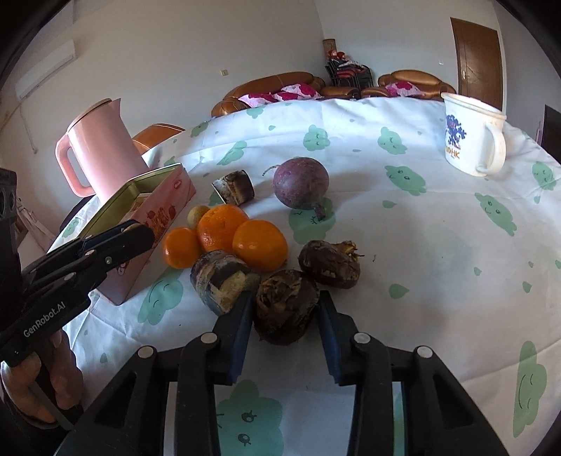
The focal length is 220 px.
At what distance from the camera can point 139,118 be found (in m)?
1.72

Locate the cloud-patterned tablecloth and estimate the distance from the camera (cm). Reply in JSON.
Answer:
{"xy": [438, 245], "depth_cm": 13.8}

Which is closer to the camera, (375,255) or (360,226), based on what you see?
(375,255)

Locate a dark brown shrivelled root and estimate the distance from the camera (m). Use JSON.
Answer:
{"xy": [285, 307], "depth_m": 0.099}

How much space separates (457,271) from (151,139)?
1.57m

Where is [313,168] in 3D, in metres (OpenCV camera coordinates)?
(0.026, -0.062, 0.176)

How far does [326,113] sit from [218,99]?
270.7 centimetres

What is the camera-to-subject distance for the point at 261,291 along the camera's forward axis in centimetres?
10.8

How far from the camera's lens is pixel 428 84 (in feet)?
6.73

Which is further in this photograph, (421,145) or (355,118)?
(355,118)

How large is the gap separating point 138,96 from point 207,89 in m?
0.90

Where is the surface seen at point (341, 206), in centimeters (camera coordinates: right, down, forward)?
(5.4, -3.3, 19.5)

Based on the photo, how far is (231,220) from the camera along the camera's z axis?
165 mm

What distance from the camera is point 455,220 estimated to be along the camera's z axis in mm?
150

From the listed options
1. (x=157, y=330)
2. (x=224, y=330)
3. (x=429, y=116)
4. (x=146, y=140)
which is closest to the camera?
(x=224, y=330)

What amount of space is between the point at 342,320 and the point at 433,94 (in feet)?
12.02

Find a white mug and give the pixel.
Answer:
(471, 135)

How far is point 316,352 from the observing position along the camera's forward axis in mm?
110

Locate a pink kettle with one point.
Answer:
[102,151]

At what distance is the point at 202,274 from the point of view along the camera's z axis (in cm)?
12.7

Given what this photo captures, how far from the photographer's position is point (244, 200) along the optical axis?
228 millimetres

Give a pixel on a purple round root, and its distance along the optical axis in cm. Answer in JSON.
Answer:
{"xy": [301, 183], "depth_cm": 17.5}
